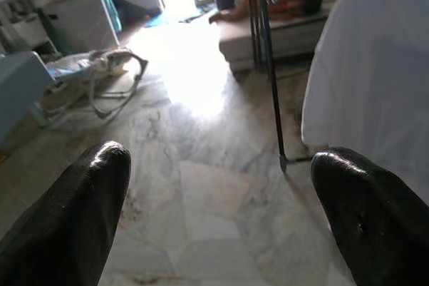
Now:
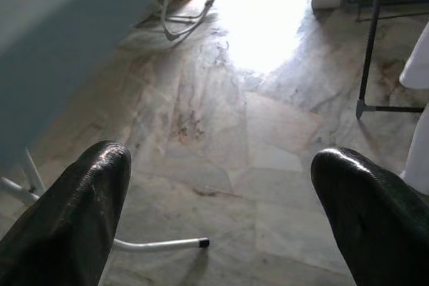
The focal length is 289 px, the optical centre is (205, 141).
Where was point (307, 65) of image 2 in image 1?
[233, 126]
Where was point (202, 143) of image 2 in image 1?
[139, 223]
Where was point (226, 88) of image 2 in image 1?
[160, 160]
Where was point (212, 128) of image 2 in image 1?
[149, 205]
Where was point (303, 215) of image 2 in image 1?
out of view
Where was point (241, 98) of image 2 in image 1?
[175, 169]
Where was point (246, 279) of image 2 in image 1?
out of view
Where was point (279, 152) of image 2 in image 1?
[216, 221]
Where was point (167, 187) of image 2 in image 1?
[106, 281]
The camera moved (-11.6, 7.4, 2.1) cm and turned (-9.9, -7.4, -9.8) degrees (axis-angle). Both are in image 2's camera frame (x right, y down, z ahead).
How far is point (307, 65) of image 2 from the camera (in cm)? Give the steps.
In image 1: (233, 126)
Lens distortion: small
Without the rotation = (233, 126) rotated by (9.9, 7.4, 9.8) degrees = (279, 83)
Shift in x = 279 - 307 = -28 px
Pixels from centre = 279 - 205 = 74 px
Depth = (focal length × move right - pixels from centre × move ahead) / shift = (289 × (-11.6) - 74 × 2.1) / (-28) = (-3352.4 - 155.4) / (-28) = -3507.8 / (-28) = 125.3 cm
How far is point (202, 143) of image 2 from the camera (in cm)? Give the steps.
In image 1: (139, 223)
Lens distortion: small
Without the rotation = (139, 223) rotated by (9.9, 7.4, 9.8) degrees = (171, 161)
Shift in x = 171 - 202 = -31 px
Pixels from centre = 171 - 205 = -34 px
Depth = (focal length × move right - pixels from centre × move ahead) / shift = (289 × (-11.6) - (-34) × 2.1) / (-31) = (-3352.4 - (-71.4)) / (-31) = -3281 / (-31) = 105.8 cm
